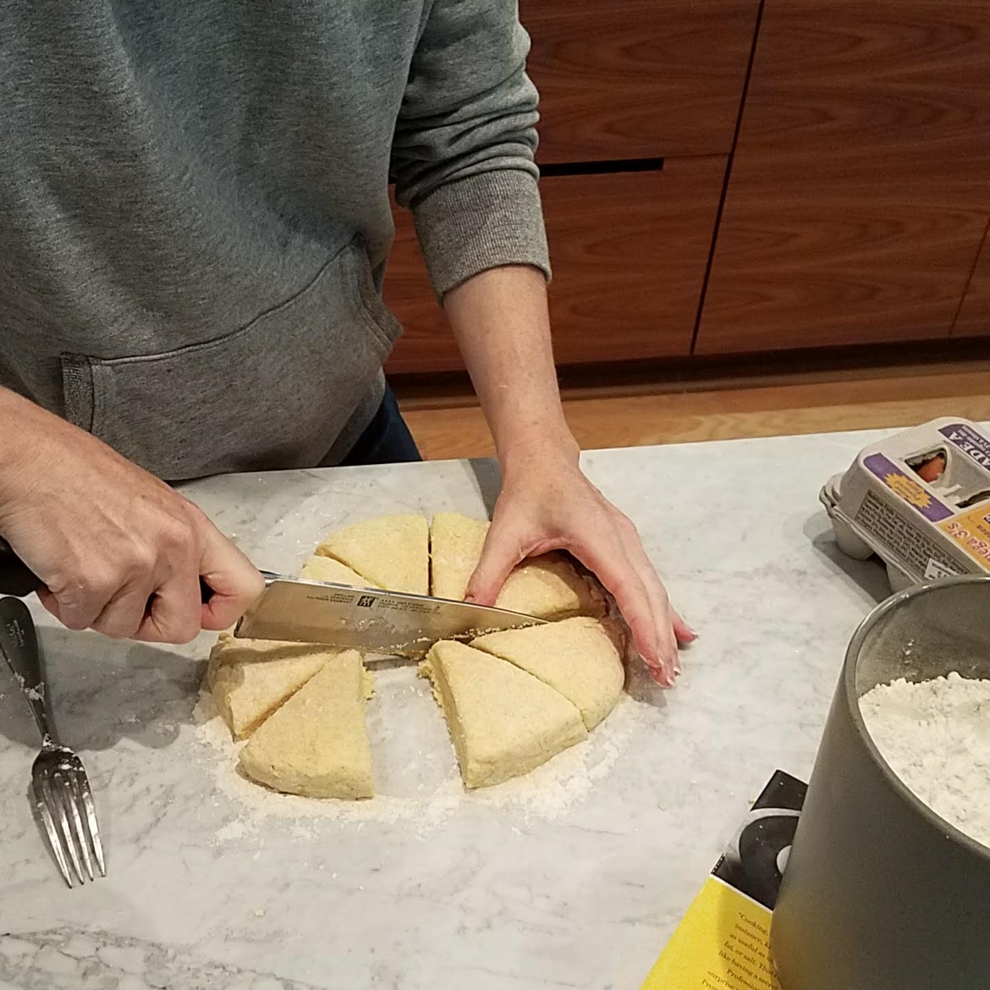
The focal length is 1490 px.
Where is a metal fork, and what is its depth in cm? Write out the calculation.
Pixel: (53, 760)
Endpoints: (7, 597), (85, 879)
Apparent size = √((85 - 7)² + (879 - 597)²) = 293 px
Physical size ≈ 14.5 cm
Depth = focal length · physical size / apparent size = 1490 · 14.5 / 293 = 73.7 cm
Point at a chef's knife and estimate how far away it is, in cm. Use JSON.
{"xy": [319, 612], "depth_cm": 80.5}
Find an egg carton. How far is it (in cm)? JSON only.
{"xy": [963, 511], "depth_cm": 84.1}
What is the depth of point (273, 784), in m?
0.761
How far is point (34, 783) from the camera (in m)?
0.746
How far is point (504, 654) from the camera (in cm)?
82.7
